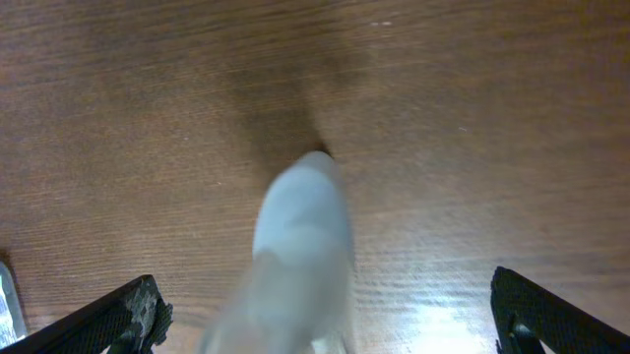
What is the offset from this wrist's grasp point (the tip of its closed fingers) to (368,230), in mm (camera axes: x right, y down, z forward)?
(34, -2, 98)

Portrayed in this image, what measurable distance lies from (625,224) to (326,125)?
0.182 meters

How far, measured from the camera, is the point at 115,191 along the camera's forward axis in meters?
0.200

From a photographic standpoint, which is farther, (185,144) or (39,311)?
(39,311)

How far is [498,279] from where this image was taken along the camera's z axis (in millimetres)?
88

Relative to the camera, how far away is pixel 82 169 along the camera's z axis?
19.9 cm

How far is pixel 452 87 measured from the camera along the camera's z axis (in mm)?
177

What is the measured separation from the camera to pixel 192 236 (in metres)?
0.201

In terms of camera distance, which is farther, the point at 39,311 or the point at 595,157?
the point at 39,311

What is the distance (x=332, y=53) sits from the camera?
0.179 meters

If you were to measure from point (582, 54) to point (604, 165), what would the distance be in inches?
2.49

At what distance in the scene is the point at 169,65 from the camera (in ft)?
0.610

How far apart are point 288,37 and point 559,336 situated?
172 millimetres

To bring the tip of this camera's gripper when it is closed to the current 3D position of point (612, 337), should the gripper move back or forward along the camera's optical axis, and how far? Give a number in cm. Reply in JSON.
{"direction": "back", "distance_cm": 3.5}

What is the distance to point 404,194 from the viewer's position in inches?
7.40

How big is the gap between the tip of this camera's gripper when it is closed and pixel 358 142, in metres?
0.109

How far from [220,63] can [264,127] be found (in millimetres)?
45

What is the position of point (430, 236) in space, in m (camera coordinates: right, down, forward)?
(0.071, 0.036, 0.191)

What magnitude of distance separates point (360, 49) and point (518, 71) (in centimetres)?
8.7

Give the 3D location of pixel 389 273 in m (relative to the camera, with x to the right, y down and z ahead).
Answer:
(0.047, 0.060, 0.196)

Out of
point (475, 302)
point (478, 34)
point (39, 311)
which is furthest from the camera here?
point (39, 311)

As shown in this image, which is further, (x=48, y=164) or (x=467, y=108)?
(x=48, y=164)

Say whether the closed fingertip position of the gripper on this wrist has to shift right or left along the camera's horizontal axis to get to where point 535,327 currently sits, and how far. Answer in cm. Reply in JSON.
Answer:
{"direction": "right", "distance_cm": 5.0}

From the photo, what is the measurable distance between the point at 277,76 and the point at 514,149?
5.57 inches

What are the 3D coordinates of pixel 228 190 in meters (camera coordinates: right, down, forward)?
(-0.051, 0.009, 0.195)

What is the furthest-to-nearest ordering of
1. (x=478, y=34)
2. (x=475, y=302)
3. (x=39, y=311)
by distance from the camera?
1. (x=39, y=311)
2. (x=475, y=302)
3. (x=478, y=34)

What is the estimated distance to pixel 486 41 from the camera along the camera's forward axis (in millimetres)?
173
